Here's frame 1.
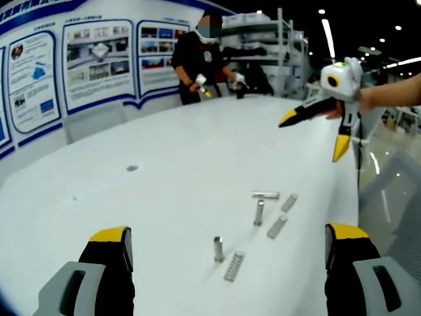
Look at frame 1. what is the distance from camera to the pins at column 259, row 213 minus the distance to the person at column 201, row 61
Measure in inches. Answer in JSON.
{"estimate_in": -44.0}

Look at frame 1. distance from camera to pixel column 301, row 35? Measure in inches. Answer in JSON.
{"estimate_in": 92.5}

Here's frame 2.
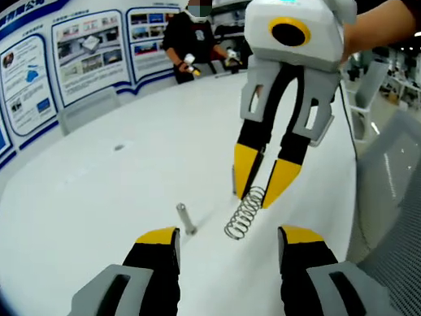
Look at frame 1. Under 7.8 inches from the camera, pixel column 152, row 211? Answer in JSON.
{"estimate": false}

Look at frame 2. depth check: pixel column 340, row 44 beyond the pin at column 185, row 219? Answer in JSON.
{"estimate": false}

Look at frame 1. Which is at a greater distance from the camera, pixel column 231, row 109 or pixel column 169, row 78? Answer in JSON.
{"estimate": "pixel column 169, row 78"}

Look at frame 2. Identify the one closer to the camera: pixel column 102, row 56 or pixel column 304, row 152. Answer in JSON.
{"estimate": "pixel column 304, row 152"}

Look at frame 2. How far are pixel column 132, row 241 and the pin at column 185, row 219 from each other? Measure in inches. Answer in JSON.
{"estimate_in": 4.2}

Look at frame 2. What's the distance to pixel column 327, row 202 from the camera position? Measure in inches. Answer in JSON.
{"estimate_in": 9.2}

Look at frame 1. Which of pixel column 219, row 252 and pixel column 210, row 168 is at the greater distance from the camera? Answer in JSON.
{"estimate": "pixel column 210, row 168"}

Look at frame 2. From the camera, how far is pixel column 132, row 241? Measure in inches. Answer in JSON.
{"estimate_in": 9.0}

